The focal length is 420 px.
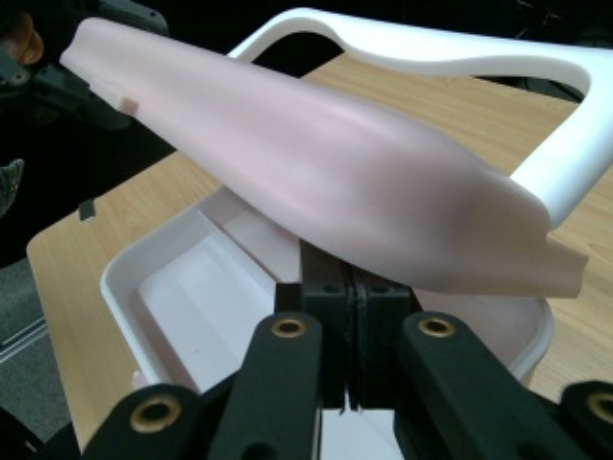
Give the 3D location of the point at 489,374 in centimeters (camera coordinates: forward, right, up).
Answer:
(5.8, 2.6, -2.0)

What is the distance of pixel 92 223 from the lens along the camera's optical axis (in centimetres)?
53.7

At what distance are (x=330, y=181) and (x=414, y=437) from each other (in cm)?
4.7

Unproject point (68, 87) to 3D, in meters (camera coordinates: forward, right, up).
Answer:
(0.203, -0.118, 0.071)

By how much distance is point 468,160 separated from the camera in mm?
77

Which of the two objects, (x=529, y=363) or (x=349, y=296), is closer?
(x=349, y=296)

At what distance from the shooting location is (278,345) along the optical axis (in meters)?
0.07

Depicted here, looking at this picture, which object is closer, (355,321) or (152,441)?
(152,441)

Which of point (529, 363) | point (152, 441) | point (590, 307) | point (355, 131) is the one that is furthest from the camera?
point (590, 307)

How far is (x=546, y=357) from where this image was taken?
11.38 inches

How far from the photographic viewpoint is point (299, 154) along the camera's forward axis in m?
0.08

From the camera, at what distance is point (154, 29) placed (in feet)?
0.77

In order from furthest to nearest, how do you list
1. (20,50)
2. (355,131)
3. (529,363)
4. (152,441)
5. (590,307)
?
(590,307) > (20,50) > (529,363) > (355,131) > (152,441)

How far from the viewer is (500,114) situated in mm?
493

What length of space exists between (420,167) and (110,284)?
23.3 cm

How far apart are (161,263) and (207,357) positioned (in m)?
0.08

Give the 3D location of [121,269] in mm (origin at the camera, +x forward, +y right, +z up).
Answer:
(266, -120, -25)

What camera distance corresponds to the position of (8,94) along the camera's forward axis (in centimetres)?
20.3

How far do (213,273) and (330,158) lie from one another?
21.9 cm

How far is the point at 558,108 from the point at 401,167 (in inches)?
19.72

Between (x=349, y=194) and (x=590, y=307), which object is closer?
(x=349, y=194)

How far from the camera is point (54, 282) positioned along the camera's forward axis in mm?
471

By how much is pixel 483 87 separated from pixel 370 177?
1.789 feet
